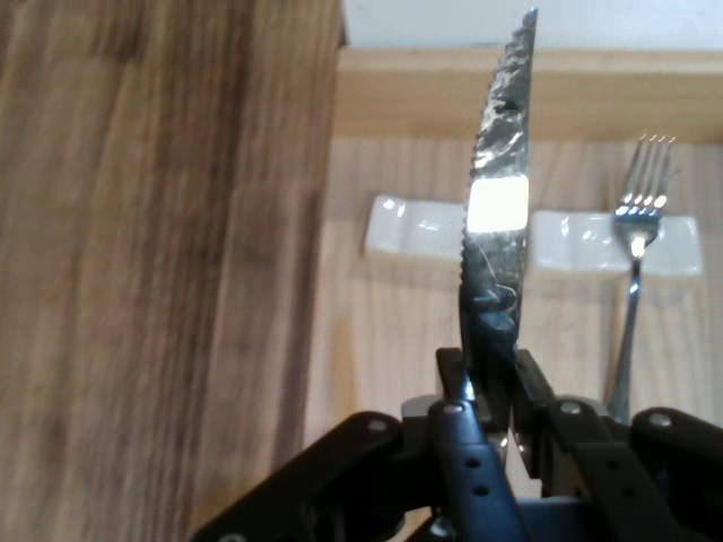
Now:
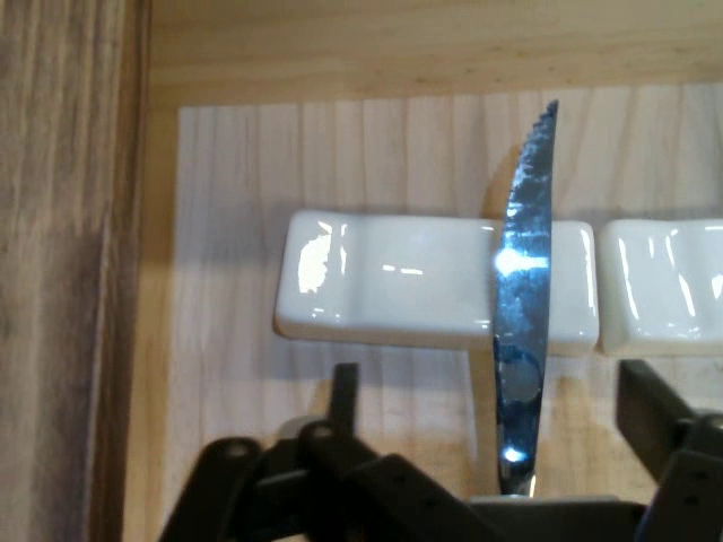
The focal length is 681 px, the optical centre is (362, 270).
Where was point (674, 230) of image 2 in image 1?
[568, 217]
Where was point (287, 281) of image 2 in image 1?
[371, 228]
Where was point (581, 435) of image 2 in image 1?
hidden
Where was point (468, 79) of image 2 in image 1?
[471, 133]
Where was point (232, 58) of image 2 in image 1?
[352, 116]
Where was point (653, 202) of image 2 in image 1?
[562, 204]
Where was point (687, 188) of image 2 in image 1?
[580, 197]
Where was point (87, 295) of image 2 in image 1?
[311, 214]
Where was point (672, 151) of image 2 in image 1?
[575, 178]
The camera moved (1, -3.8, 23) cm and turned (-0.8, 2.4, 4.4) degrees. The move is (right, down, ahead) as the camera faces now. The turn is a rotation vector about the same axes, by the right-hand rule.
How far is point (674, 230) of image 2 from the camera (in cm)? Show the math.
Match in image 1: (568, 217)
Lens distortion: small
Without the rotation = (568, 217) rotated by (0.8, -2.4, -4.4) degrees = (533, 194)
Parallax in x = 533 - 674 = -141 px
Pixels from centre = 533 - 362 = 171 px
Depth = (focal length × move right - pixels from centre × move ahead) / parallax = (681 × 1 - 171 × 23) / (-141) = (681 - 3933) / (-141) = -3252 / (-141) = 23.1 cm
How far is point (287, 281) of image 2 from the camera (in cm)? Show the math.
Match in image 1: (371, 228)
Lens distortion: small
Without the rotation = (371, 228) rotated by (0.8, -2.4, -4.4) degrees = (339, 219)
Parallax in y = 219 - 281 = -62 px
Pixels from centre = 219 - 270 = -51 px
Depth = (focal length × move down - pixels from centre × move ahead) / parallax = (681 × (-3.8) - (-51) × 23) / (-62) = (-2587.8 - (-1173)) / (-62) = -1414.8 / (-62) = 22.8 cm
